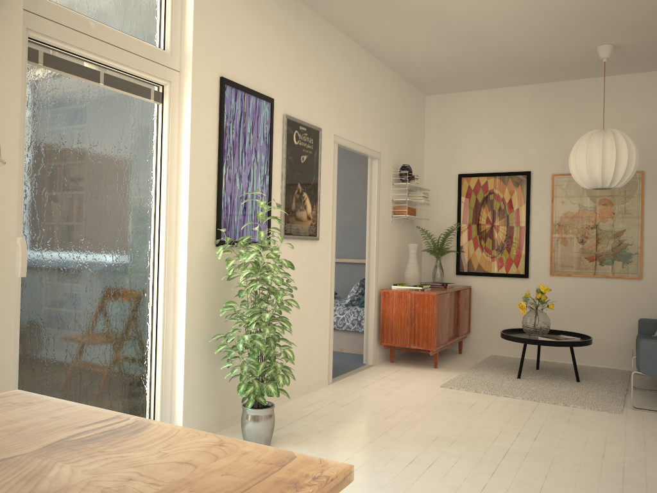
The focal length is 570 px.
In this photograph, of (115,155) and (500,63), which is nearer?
(115,155)

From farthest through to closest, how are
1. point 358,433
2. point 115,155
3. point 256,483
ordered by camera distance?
point 358,433 → point 115,155 → point 256,483

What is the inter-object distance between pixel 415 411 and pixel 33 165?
280 cm

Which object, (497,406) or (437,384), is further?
(437,384)

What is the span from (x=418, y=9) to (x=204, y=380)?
9.95ft

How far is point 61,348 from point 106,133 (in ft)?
3.42

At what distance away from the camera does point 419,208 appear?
648cm

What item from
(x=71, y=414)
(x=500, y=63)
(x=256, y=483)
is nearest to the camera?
(x=256, y=483)

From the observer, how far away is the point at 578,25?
176 inches

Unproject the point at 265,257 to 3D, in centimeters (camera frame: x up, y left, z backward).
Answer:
(-8, 34, -305)

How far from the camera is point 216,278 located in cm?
336

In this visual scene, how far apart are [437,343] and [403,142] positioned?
6.98 ft

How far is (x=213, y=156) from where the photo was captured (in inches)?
130

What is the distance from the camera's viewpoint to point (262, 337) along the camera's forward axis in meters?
2.95

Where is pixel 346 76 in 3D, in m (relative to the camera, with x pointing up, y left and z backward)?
(1.40, -0.15, -4.80)

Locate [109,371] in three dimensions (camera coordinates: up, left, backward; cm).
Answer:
(-64, 109, -283)

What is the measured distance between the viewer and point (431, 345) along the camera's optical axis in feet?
17.0

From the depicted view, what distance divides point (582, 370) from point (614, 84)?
2841 mm

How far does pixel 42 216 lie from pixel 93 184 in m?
0.31

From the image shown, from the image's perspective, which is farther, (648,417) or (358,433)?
(648,417)

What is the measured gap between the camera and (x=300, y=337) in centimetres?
422

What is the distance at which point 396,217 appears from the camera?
5859mm

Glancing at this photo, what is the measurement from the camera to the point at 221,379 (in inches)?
134
